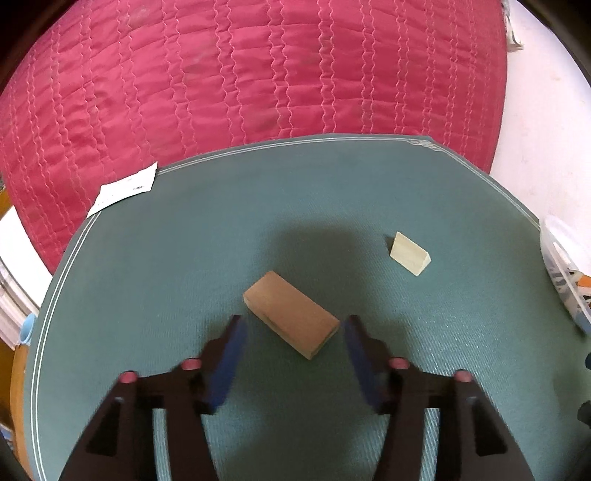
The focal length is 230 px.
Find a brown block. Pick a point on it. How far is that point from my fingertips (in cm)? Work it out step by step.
Where the fingertips would meet: pixel (297, 319), depth ≈ 13.1 cm
Brown block: pixel (292, 314), depth ≈ 13.2 cm
Forward = object depth - fingertip depth = 13.2 - 13.1 = 0.1 cm
Right of the fingertips ≈ -0.3 cm
Down from the fingertips ≈ -0.3 cm
Straight-line distance = sqrt(forward^2 + right^2 + down^2) = sqrt(0.1^2 + (-0.3)^2 + (-0.3)^2) = 0.4 cm
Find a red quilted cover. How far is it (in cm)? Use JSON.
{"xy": [177, 89], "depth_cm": 29.6}
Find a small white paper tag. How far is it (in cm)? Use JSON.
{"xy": [138, 182], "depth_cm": 31.2}
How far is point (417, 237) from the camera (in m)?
0.20
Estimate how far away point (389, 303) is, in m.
0.15
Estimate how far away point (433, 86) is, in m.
0.39
